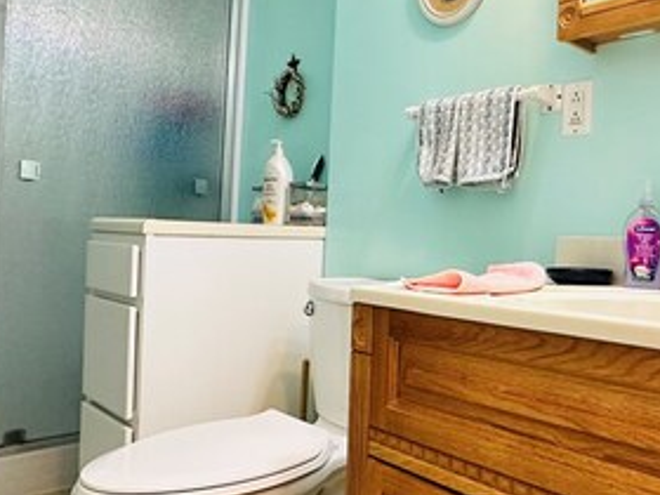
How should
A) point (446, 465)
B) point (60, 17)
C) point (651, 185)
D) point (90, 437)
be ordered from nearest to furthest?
point (446, 465)
point (651, 185)
point (90, 437)
point (60, 17)

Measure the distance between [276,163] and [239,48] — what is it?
0.82 m

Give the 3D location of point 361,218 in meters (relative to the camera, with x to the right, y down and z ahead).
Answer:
(0.11, -0.09, 1.82)

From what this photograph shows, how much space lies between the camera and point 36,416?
238 centimetres

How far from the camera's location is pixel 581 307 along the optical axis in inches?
32.7

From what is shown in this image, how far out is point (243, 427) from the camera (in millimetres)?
1410

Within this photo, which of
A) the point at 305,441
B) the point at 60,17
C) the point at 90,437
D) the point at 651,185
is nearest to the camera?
the point at 651,185

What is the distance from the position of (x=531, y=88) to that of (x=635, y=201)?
0.35m

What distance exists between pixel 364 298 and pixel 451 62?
0.86 metres

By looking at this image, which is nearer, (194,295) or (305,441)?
(305,441)

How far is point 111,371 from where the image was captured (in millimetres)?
1807

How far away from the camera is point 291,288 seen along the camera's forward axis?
189 centimetres

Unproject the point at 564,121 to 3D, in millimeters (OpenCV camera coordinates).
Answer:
(511, -273, 1251)

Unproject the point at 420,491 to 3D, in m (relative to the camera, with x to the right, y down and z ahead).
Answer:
(0.13, 0.32, 0.81)

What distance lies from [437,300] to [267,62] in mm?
1886

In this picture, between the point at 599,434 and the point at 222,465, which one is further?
the point at 222,465

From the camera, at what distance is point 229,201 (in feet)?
8.83

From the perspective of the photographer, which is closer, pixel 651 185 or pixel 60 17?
pixel 651 185

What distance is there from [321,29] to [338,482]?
1.48m

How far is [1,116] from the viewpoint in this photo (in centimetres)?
231

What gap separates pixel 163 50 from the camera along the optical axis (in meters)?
2.53

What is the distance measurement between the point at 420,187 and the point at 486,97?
1.10ft

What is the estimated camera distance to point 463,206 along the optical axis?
4.91 ft
